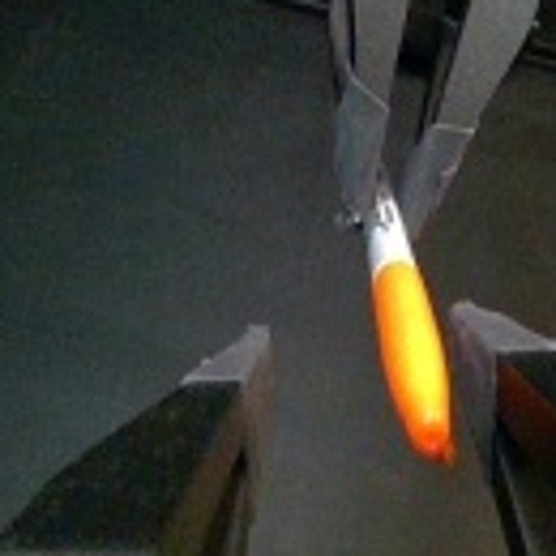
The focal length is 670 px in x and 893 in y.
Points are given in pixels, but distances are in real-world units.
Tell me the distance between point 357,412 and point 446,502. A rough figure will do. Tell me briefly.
About 62 mm apart.

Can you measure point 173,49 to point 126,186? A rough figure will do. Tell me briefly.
133 mm or so.

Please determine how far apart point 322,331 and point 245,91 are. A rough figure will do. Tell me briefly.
Just about 191 mm.

